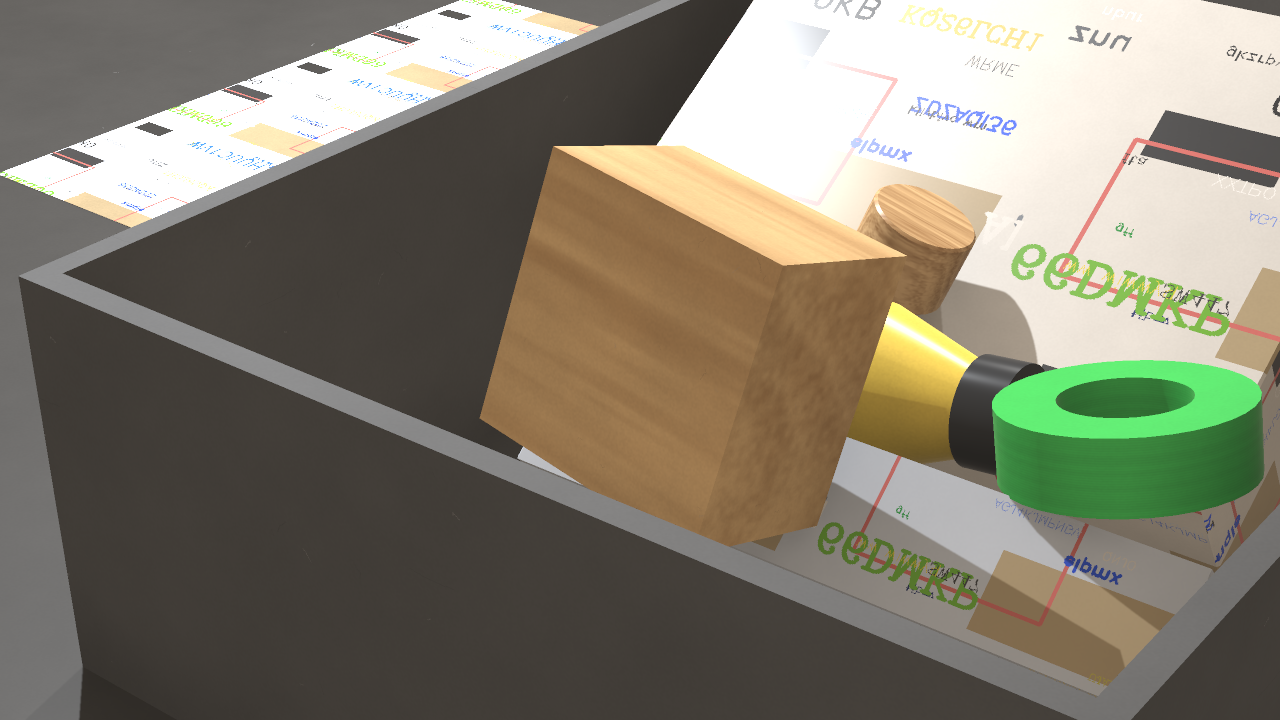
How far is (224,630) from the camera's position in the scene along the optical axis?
0.528 m

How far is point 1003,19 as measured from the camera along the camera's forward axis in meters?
0.657

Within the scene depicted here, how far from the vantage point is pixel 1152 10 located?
2.095 feet

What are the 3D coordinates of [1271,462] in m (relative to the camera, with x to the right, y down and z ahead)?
(0.176, 0.028, 0.585)

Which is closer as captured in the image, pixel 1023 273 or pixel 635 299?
pixel 635 299

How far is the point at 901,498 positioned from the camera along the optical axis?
503 millimetres

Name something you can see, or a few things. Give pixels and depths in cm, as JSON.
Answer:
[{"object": "cylinder", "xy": [922, 239], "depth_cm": 57.9}]

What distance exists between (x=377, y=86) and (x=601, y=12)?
14.4 cm

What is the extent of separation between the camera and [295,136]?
36.20 inches

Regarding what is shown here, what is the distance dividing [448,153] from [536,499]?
22.0cm

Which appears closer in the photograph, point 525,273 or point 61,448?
point 525,273

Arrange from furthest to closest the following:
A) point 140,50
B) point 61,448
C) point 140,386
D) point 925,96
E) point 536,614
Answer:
point 140,50
point 925,96
point 61,448
point 140,386
point 536,614

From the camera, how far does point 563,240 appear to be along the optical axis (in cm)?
49.1

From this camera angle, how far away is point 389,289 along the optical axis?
2.057 feet

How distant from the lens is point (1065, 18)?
649 millimetres

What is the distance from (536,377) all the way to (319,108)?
479mm

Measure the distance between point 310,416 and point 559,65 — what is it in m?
0.223

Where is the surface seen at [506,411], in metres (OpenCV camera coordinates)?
(-0.032, 0.012, 0.507)
